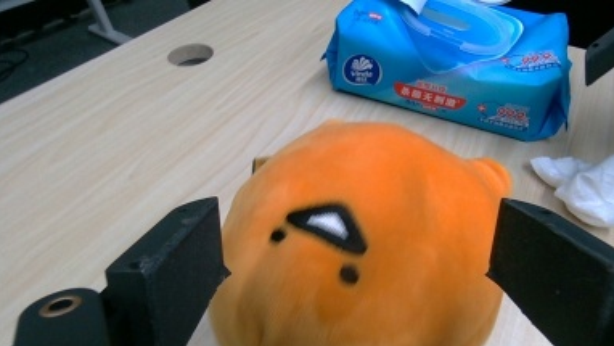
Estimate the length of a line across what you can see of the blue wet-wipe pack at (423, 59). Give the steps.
Real size ~ 19.4 cm
Edges: (328, 45), (568, 81)
Apparent size = sqrt((568 - 328)**2 + (81 - 45)**2) = 243 px
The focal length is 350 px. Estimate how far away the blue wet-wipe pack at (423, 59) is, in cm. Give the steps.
Depth = focal length * real size / apparent size = 350 * 19.4 / 243 = 27.9 cm
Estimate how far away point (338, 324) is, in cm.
10.2
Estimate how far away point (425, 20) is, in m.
0.297
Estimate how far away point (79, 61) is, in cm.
165.3
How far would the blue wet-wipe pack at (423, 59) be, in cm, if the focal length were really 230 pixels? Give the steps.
Depth = focal length * real size / apparent size = 230 * 19.4 / 243 = 18.4 cm
